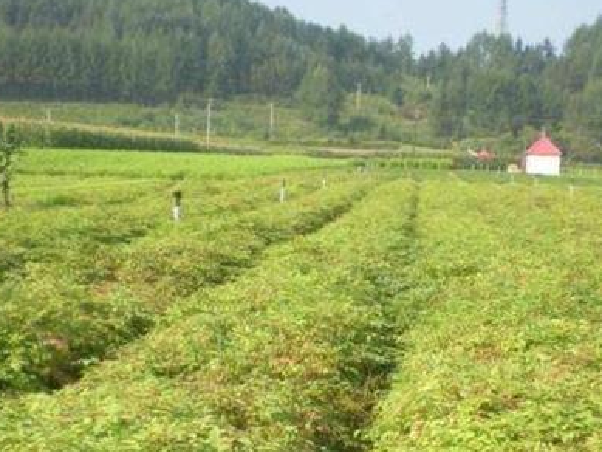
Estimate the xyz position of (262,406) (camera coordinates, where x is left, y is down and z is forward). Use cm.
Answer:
(37, 172, 878)

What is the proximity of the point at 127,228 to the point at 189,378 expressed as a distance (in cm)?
1389

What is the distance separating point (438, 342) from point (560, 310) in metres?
2.56

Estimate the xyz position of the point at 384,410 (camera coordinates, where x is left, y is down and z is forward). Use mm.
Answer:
(-879, 1943, 9627)

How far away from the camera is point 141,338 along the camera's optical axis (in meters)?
12.6

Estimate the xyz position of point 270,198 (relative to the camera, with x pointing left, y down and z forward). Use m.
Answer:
(1.23, -1.09, 37.03)

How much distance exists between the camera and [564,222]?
97.4ft

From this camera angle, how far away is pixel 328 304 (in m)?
13.1

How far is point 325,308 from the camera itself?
1279 cm

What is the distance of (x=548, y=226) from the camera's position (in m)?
27.8

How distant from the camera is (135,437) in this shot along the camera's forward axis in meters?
7.09

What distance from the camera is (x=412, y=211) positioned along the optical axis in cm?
3367

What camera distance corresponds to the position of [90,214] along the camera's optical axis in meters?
25.4

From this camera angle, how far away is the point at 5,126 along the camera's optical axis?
35.1m

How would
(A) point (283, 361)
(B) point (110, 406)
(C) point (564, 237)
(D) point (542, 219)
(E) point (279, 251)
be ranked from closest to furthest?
1. (B) point (110, 406)
2. (A) point (283, 361)
3. (E) point (279, 251)
4. (C) point (564, 237)
5. (D) point (542, 219)

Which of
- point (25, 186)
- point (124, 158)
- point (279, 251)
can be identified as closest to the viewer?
point (279, 251)

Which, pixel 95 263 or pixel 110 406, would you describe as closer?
pixel 110 406

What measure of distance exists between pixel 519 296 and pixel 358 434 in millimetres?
5764

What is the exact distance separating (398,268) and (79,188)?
85.2 feet

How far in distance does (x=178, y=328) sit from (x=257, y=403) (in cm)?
343

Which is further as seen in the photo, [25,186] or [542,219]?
[25,186]

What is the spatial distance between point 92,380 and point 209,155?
62.0 metres

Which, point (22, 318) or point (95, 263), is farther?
point (95, 263)
